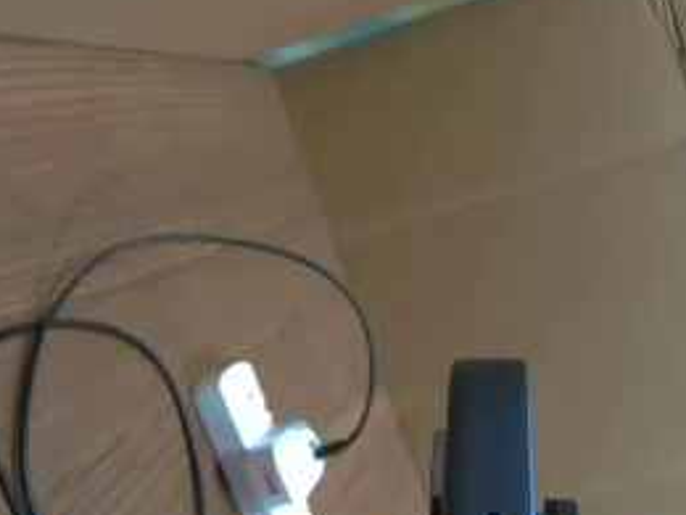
point (391,109) depth (inches): 39
closer to viewer point (69,11) vs point (507,27): point (69,11)
Euclidean point (484,101)–point (391,109) (inches): 4
Euclidean distance point (565,22) to point (83,476) (inches): 26
